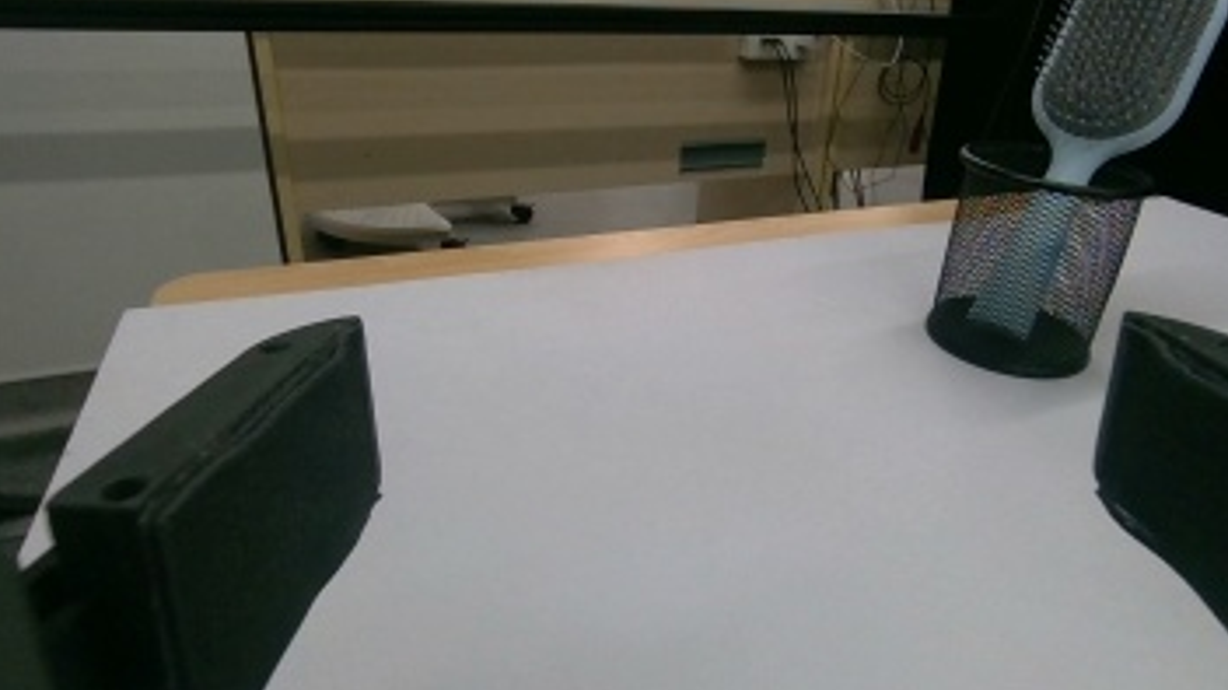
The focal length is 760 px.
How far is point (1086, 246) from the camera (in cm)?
34.9
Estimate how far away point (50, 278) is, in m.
1.214
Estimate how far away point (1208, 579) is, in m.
0.077
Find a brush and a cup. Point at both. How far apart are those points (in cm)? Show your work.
Brush: pixel (1145, 8), depth ≈ 37.5 cm
Cup: pixel (1044, 232), depth ≈ 35.1 cm
Offset in the image plane ≈ 13.0 cm
Depth offset = 37.5 - 35.1 = 2.4 cm
Straight-line distance = sqrt(offset in the image plane^2 + depth offset^2) = sqrt(13.0^2 + 2.4^2) = 13.2 cm
